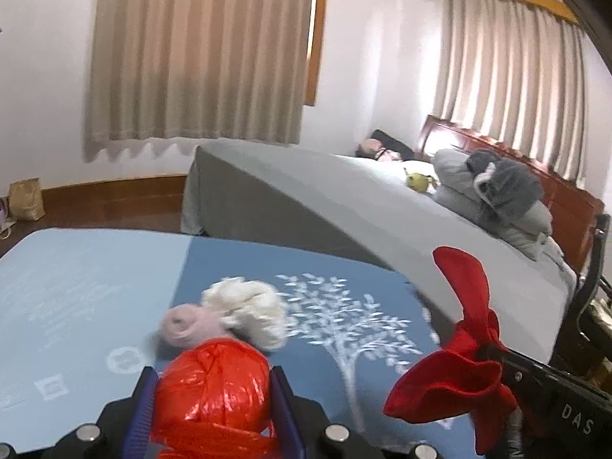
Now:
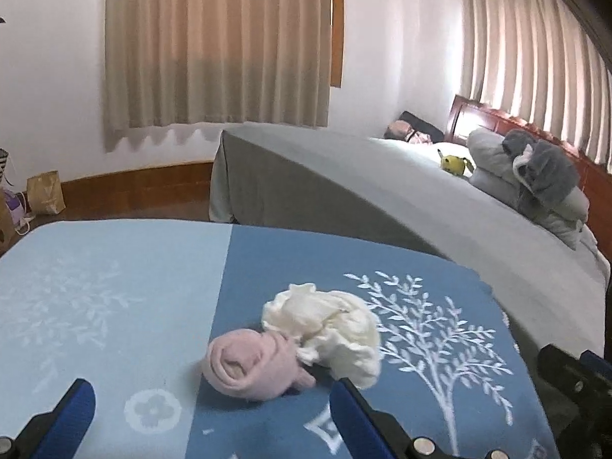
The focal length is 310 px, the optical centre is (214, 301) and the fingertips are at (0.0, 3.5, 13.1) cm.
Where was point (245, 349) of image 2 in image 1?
[187, 313]
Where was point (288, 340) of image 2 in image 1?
[215, 311]
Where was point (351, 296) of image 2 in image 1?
[262, 284]
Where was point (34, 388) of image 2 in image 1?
[40, 349]
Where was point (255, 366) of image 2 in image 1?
[193, 324]
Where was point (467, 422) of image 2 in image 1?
[366, 383]
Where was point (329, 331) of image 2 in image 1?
[246, 307]
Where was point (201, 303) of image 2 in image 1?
[163, 292]
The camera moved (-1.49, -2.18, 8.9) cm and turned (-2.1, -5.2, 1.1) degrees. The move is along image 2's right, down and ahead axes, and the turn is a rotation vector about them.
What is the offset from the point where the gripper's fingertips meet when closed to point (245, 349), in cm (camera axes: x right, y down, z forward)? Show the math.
Same point in image 1: (187, 313)
Lens distortion: small
With the camera's turn undone = (187, 313) rotated by (2.1, 5.2, -1.1) degrees = (215, 302)
Shift in y = 302 − 349 = -47 px
Pixels from centre = 302 − 301 = 1 px
Depth = (focal length × move down − pixels from centre × move ahead) ÷ shift = (310 × (-2.18) − 1 × 8.9) ÷ (-47) = (-675.8 − 8.9) ÷ (-47) = -684.7 ÷ (-47) = 14.6 cm
Right of the camera = (x − centre x) × depth ÷ focal length = (245 − 214) × 14.6 ÷ 310 = 1.5 cm
Down from the camera = (y − centre y) × depth ÷ focal length = (349 − 301) × 14.6 ÷ 310 = 2.3 cm
Offset = (right, down, depth) − fingertips = (1.5, 2.3, 14.6) − (0.0, 3.5, 13.1) = (1.5, -1.2, 1.5) cm
Would closing now pinch that exact spot? no
